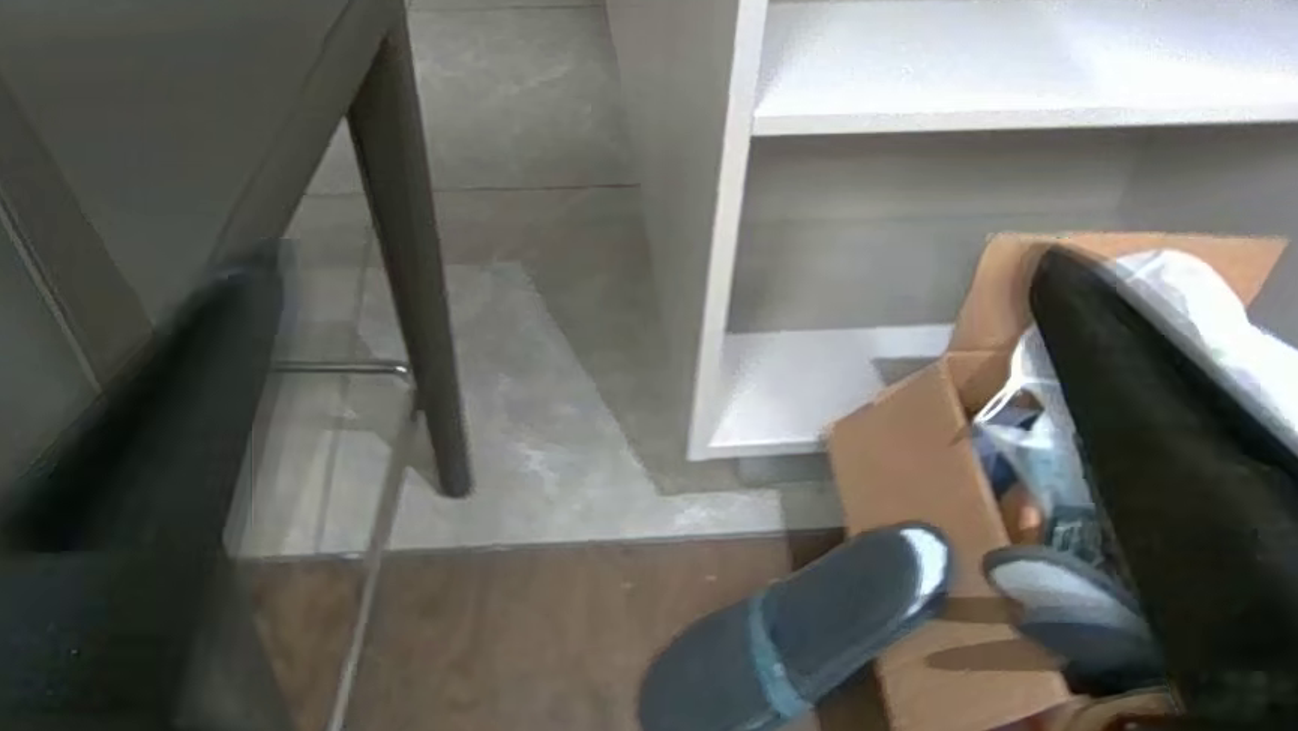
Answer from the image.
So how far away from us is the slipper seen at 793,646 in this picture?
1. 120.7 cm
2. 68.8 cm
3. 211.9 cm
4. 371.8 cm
2. 68.8 cm
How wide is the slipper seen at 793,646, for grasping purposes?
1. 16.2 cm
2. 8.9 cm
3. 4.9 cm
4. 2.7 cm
2. 8.9 cm
